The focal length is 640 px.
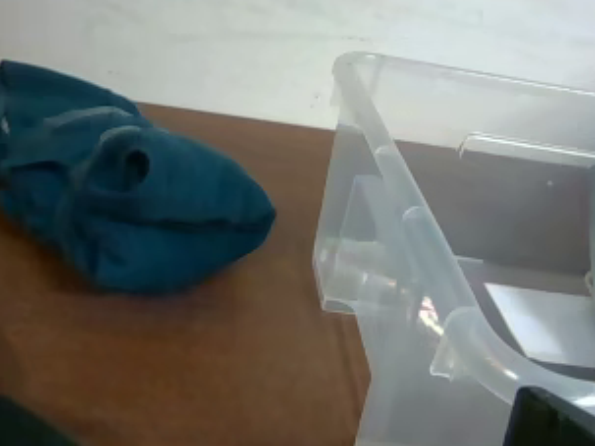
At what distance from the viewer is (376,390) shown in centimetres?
29.1

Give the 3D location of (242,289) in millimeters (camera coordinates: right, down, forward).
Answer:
(-36, 42, 402)

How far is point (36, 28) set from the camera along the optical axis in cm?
56.0

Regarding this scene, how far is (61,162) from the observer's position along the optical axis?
0.370 m

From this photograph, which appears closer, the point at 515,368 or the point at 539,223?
the point at 515,368

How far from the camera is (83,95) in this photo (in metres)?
0.436

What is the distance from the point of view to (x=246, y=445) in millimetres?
305

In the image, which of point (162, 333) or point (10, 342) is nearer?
point (10, 342)

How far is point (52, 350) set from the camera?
320 mm

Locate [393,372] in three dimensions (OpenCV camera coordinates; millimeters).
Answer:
(37, 59, 264)

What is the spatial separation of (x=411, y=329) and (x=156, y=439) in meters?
0.133

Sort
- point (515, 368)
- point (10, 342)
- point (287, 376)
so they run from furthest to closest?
point (287, 376) → point (10, 342) → point (515, 368)

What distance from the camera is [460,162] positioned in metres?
0.441

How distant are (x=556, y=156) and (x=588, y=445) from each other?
394 millimetres

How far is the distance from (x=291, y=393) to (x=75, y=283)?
0.466ft

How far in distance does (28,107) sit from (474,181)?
0.310 metres

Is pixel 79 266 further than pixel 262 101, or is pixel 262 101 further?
pixel 262 101

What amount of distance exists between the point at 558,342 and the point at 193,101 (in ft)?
1.245

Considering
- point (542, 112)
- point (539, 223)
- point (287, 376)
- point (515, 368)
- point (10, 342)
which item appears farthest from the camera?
point (539, 223)

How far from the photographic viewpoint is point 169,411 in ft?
1.011

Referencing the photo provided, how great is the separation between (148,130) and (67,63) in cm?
26.6

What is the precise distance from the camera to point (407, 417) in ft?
0.854

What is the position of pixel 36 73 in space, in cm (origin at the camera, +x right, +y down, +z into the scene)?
(-19.4, -11.1, 44.8)
